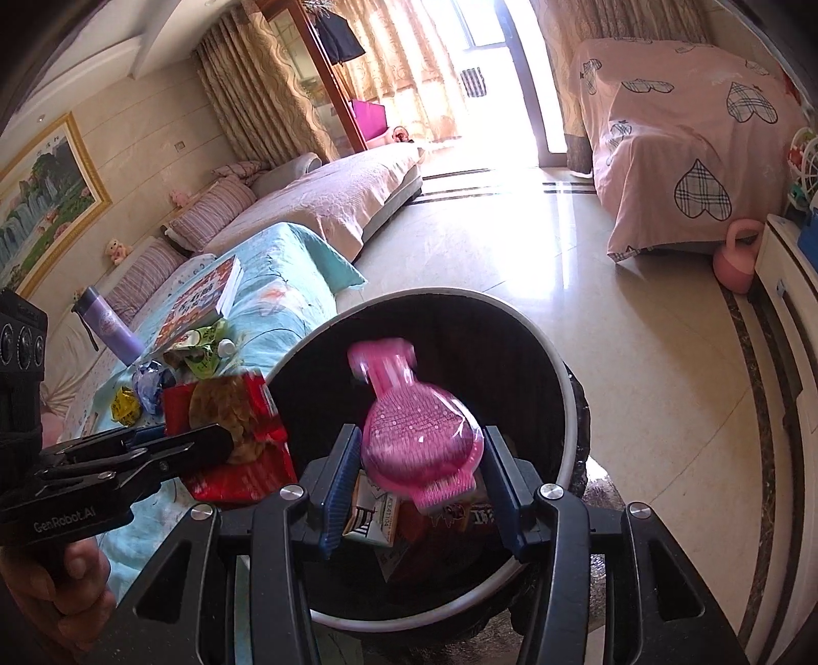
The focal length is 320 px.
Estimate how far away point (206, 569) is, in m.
0.045
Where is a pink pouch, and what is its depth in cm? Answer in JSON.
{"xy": [422, 446], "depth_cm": 10.7}
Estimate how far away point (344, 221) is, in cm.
123.6
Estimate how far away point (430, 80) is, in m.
2.374
